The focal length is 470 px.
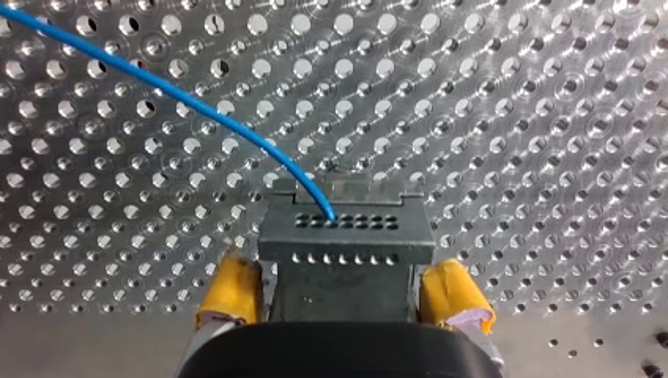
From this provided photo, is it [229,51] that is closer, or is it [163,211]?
[229,51]

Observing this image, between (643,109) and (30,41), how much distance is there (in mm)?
301

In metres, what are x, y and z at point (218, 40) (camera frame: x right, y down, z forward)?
(-0.056, -0.077, 0.225)

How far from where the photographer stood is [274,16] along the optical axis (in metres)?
0.220

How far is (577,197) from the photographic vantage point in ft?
0.859

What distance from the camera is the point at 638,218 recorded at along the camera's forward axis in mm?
268

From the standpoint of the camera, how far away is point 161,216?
0.889 ft

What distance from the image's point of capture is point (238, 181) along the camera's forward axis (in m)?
0.261

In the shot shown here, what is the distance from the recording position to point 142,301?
30.1 centimetres

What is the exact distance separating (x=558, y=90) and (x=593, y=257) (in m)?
0.108

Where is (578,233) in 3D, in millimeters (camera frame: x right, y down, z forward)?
(139, 18, 273)

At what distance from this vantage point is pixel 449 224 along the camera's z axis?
27.1 cm

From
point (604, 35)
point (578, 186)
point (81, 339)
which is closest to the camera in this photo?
point (604, 35)

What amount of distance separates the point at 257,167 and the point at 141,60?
7.6cm

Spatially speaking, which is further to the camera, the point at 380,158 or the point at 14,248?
the point at 14,248

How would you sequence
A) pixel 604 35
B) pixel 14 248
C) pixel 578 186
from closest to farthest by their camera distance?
pixel 604 35 → pixel 578 186 → pixel 14 248

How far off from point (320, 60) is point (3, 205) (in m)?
0.198

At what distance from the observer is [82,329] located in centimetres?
31.3

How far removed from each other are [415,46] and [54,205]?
21.4 centimetres

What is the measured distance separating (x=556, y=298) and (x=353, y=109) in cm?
17.6

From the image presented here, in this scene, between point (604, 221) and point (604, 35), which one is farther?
point (604, 221)

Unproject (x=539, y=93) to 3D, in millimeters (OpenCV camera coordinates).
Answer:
(100, -54, 235)

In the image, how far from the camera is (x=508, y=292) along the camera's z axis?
0.298 metres
